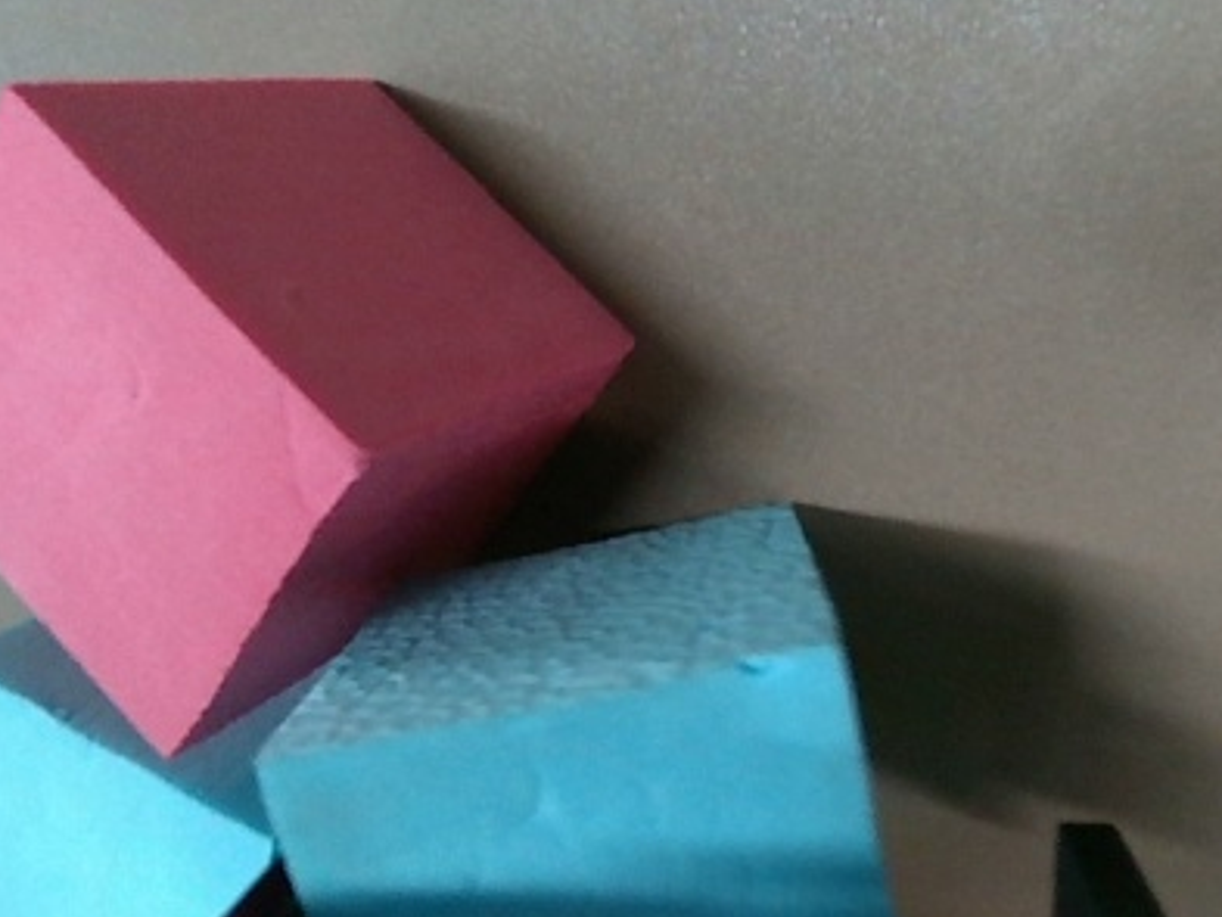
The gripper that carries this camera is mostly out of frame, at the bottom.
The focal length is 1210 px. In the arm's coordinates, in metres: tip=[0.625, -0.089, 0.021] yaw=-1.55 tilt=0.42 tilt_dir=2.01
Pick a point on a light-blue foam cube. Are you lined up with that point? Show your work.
Light-blue foam cube: at (586, 903)
Where the gripper would land: (717, 888)
Offset right in the picture ≈ 0.003 m
Offset up in the picture ≈ 0.023 m
Picture right, in the arm's axes = (cos(yaw), sin(yaw)) = (cos(-1.55), sin(-1.55)) = (0.021, -1.000)
Picture up, in the arm's axes = (-sin(yaw), cos(yaw)) = (1.000, 0.021)
Move = offset right × picture right + offset up × picture up = 0.003 × (0.021, -1.000) + 0.023 × (1.000, 0.021) = (0.023, -0.003) m
Target = tip + move = (0.625, -0.089) + (0.023, -0.003) = (0.648, -0.092) m
Distance to move = √(0.023² + (-0.003)²) = 0.023 m
Lined up (within 0.02 m)? 0.023 ≥ 0.02, so no
